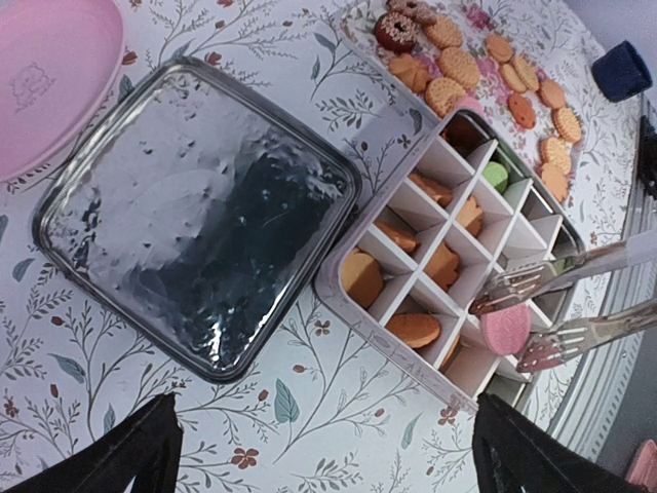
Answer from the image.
to point at the lid @ (201, 205) how must the gripper move in left right and up down
(in mm)
86 mm to the left and 11 mm up should do it.
to point at the large pink plate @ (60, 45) how must the gripper move in left right and up down
(in mm)
233 mm to the left and 151 mm up should do it.
What side-to-side motion aligns the claw with the pink cookie @ (505, 328)? (in mm)
Around 123 mm to the right.
How far ahead of the fingertips is the large pink plate, measured along the gripper's pointing direction? (in mm)
It's 201 mm.
Is the pink cookie @ (505, 328) still farther away than 50 mm along the line the tool tip is pointing? Yes or no?
Yes
How much further along its pointing direction must the tool tip go to reach the level of the lid @ (201, 205)? (in mm)
About 155 mm along the axis.
